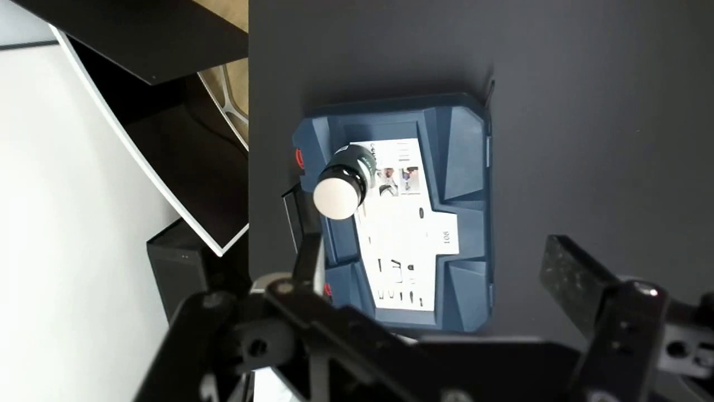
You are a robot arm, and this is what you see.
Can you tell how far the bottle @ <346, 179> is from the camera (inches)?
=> It's 18.6in away.
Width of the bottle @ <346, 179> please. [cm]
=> About 6.0cm across.
